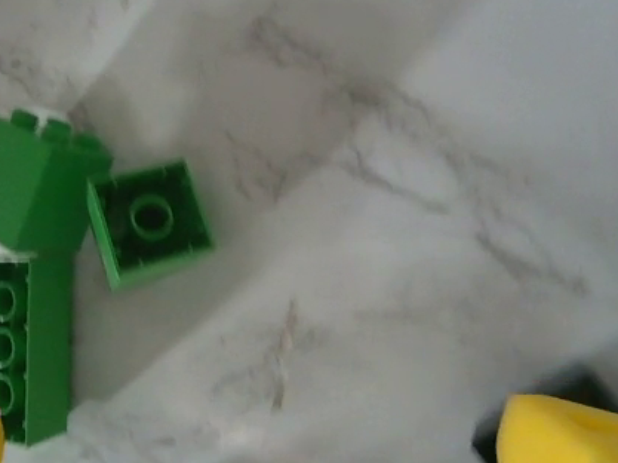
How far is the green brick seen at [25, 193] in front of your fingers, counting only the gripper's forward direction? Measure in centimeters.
10.2 centimeters forward.
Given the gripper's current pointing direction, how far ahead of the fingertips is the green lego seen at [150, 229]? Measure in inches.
Approx. 3.6 inches.
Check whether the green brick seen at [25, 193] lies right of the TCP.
no
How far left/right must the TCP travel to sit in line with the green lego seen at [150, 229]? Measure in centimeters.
I'd say 3.2 centimeters left.
